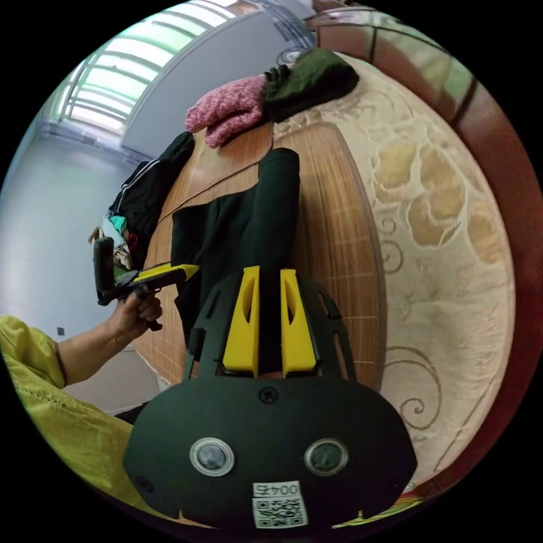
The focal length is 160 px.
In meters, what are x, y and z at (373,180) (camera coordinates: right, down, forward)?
(0.165, -0.155, 0.199)

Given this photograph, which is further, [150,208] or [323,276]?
[150,208]

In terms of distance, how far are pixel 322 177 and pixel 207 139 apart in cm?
46.5

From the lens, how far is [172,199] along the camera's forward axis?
573 mm

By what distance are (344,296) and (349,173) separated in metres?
0.210

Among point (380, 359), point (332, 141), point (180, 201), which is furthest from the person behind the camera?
point (180, 201)

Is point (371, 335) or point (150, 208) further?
point (150, 208)

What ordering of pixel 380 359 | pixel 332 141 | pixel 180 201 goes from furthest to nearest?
pixel 180 201 → pixel 332 141 → pixel 380 359

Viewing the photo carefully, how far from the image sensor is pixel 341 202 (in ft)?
0.749

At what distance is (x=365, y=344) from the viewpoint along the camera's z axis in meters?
0.187

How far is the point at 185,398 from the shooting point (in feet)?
0.135

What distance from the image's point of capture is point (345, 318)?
0.209m

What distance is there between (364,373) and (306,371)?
19.5cm

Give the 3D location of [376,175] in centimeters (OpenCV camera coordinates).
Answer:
(17.2, -16.6, 19.5)

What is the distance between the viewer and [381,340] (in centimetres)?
17.5

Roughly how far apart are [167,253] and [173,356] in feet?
1.241

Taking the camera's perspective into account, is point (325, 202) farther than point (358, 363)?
Yes

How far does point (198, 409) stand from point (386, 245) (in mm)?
255

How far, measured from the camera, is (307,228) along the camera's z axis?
0.256 meters

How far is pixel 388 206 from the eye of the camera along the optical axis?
0.186 meters

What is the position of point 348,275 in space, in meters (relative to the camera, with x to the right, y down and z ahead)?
(0.111, 0.000, 0.214)

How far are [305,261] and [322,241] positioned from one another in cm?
4.2

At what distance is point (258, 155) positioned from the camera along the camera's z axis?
0.338 metres
